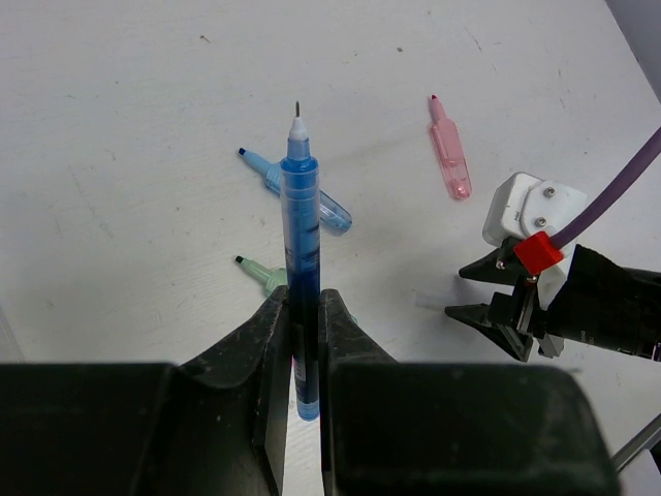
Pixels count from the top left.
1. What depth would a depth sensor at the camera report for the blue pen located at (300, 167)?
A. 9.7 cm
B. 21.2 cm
A
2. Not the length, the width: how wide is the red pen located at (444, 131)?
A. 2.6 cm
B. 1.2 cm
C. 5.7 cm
A
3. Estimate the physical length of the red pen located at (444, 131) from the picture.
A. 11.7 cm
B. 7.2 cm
A
